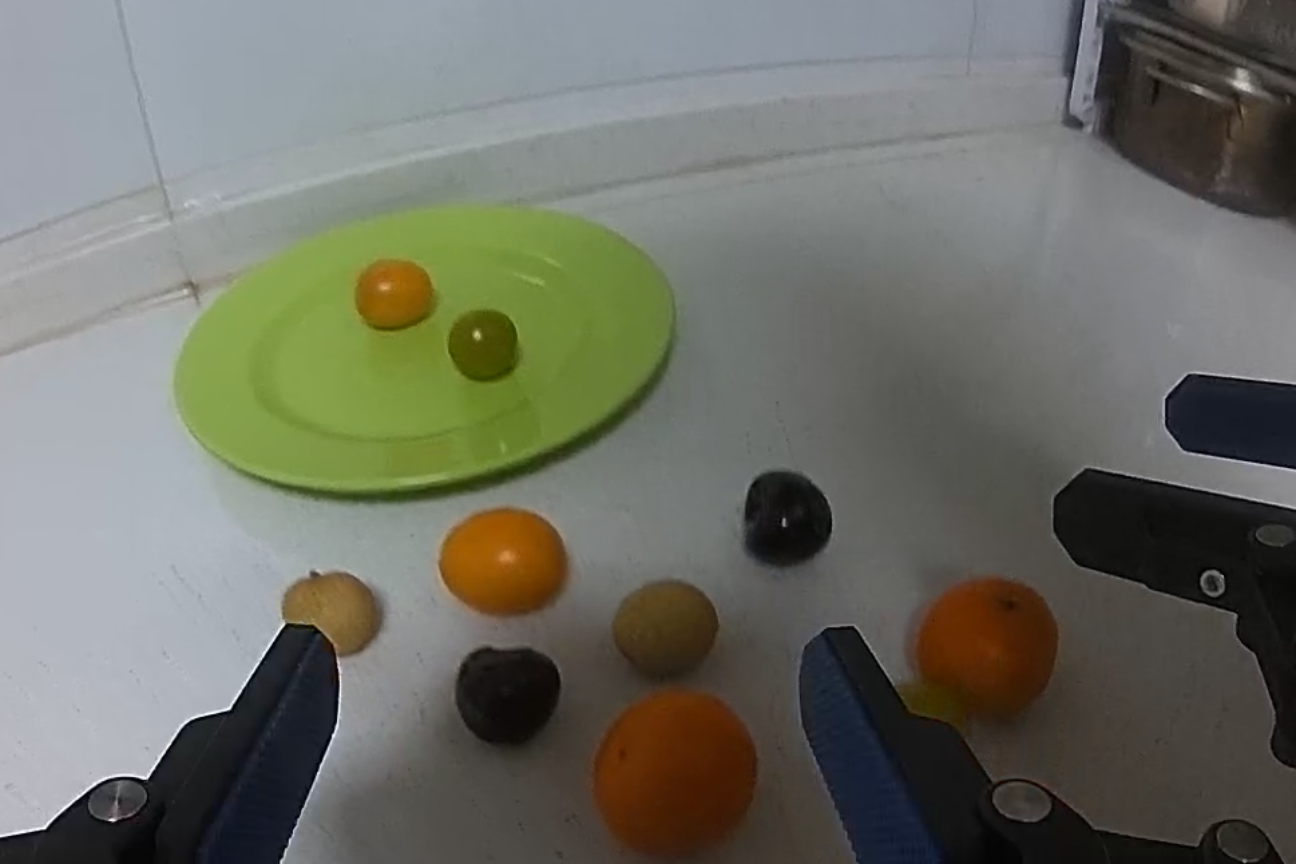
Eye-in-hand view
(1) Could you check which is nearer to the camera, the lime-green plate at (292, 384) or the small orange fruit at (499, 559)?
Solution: Should be the small orange fruit.
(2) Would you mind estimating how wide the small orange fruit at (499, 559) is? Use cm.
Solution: It's about 4 centimeters across.
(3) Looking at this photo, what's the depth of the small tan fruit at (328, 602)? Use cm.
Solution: 22 centimeters.
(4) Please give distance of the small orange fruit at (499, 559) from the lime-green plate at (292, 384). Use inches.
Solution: The distance is about 6 inches.
